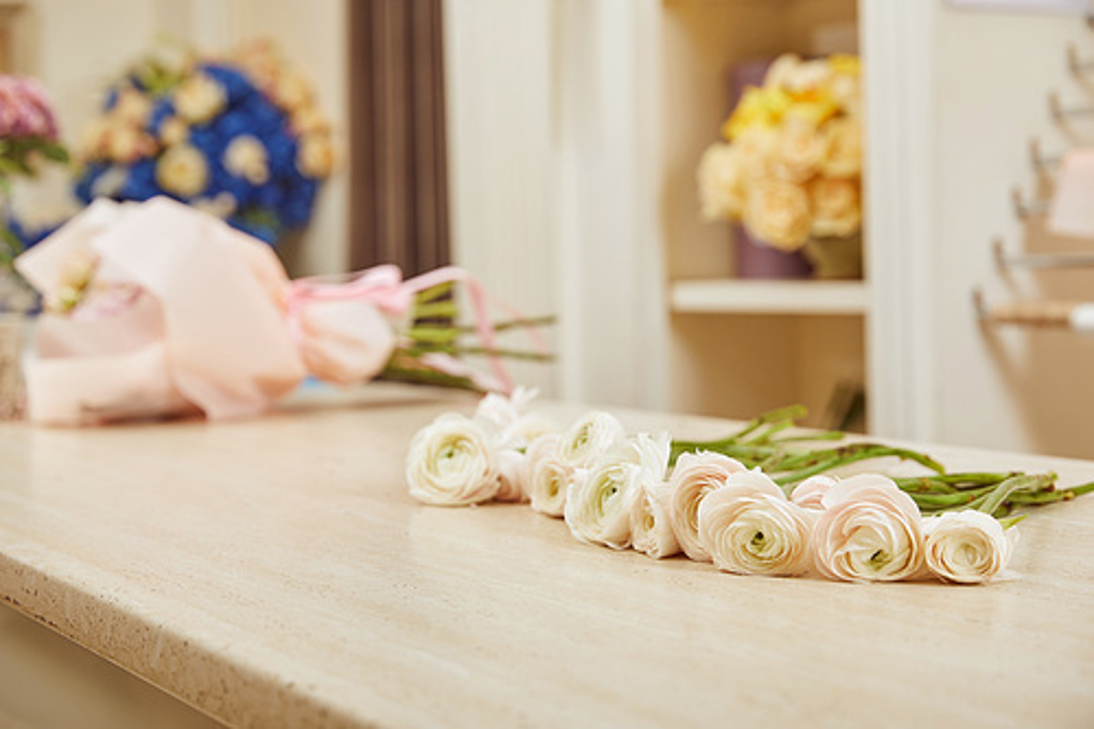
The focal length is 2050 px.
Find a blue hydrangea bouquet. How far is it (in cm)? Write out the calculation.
Pixel: (213, 139)
Opposite edges: (88, 128), (331, 149)
Apparent size = sqrt((331 - 88)^2 + (149 - 128)^2) = 244 px
True size: about 35.6 cm
Depth = focal length * true size / apparent size = 2050 * 35.6 / 244 = 299.1 cm
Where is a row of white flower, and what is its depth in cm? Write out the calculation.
Pixel: (696, 500)
Opposite edges: (412, 447), (1007, 561)
Apparent size = sqrt((1007 - 412)^2 + (561 - 447)^2) = 606 px
True size: about 34.5 cm
Depth = focal length * true size / apparent size = 2050 * 34.5 / 606 = 116.7 cm
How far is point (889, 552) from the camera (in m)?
1.127
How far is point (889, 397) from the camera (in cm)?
207.0
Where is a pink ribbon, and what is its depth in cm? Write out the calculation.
Pixel: (403, 301)
Opposite edges: (292, 281), (543, 342)
Apparent size = sqrt((543 - 292)^2 + (342 - 281)^2) = 258 px
True size: about 21.8 cm
Depth = focal length * true size / apparent size = 2050 * 21.8 / 258 = 173.2 cm
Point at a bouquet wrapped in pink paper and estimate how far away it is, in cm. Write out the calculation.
Pixel: (222, 320)
Opposite edges: (42, 316), (541, 351)
Apparent size = sqrt((541 - 42)^2 + (351 - 316)^2) = 500 px
True size: about 41.2 cm
Depth = focal length * true size / apparent size = 2050 * 41.2 / 500 = 168.9 cm
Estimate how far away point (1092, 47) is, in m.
2.128
